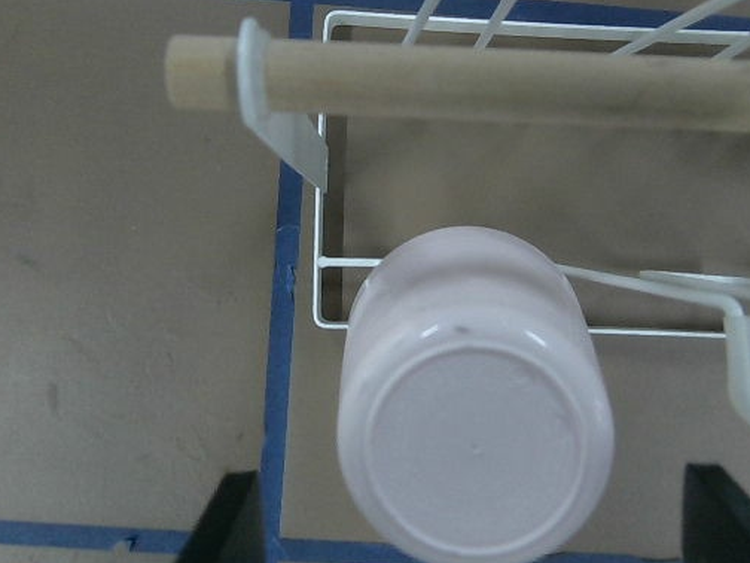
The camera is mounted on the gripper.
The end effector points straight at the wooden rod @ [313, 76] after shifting 1.2 in to the left and 3.5 in up.
